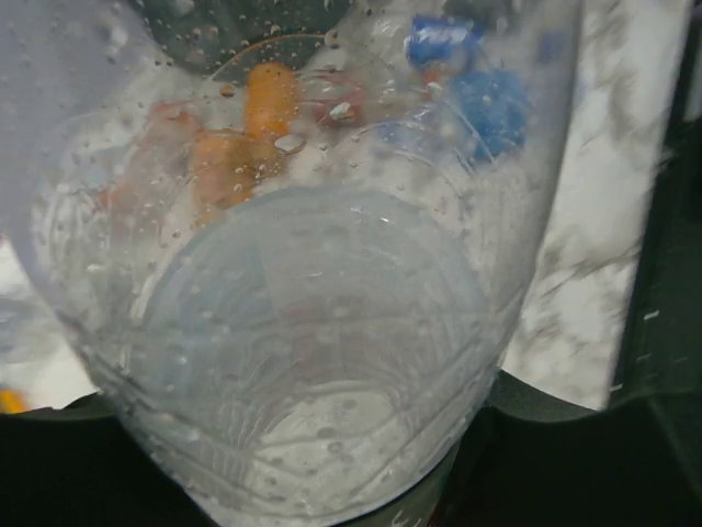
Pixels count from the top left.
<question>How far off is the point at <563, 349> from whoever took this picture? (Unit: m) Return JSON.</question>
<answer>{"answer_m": 0.338}</answer>
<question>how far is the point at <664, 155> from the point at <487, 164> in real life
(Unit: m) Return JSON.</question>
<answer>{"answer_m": 0.215}</answer>
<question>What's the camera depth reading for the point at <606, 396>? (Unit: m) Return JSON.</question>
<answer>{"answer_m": 0.317}</answer>
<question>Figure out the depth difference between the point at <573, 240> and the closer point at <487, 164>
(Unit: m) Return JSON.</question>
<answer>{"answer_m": 0.078}</answer>
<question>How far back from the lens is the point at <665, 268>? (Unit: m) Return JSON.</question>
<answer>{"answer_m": 0.345}</answer>
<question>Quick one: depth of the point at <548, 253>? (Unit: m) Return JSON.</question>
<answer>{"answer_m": 0.376}</answer>
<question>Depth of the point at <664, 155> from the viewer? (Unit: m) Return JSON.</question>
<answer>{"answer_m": 0.389}</answer>
